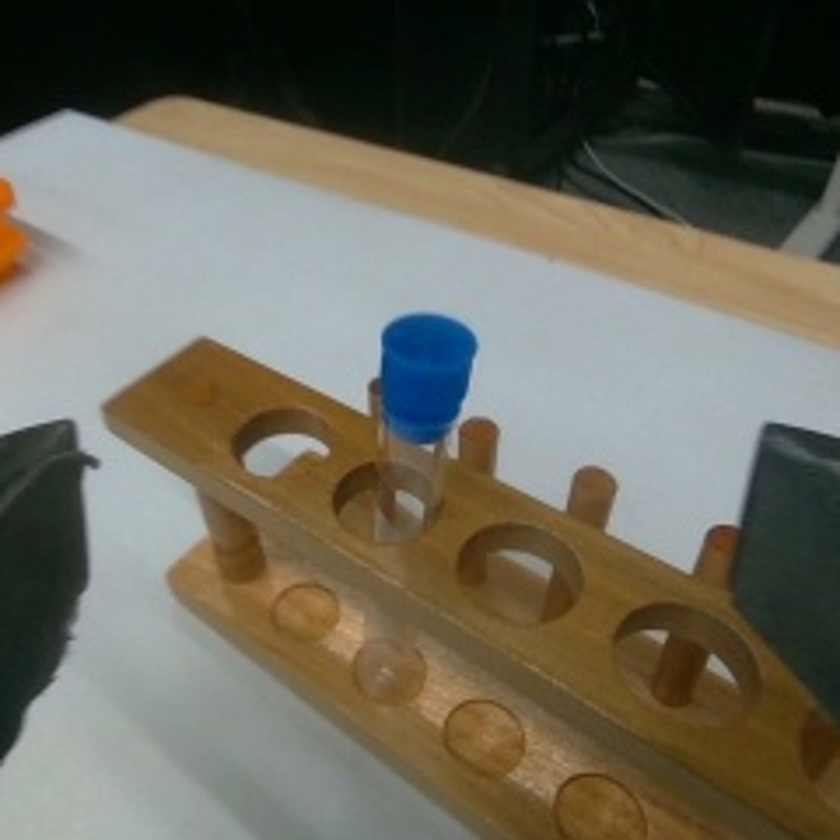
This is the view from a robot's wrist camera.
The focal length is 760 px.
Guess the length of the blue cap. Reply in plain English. The longest measurement of the blue cap is around 2.2 centimeters.
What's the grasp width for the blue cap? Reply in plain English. Edge to edge, the blue cap spans 1.4 centimeters.
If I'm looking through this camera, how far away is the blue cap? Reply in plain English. Measured from the camera, the blue cap is 12.9 centimeters away.
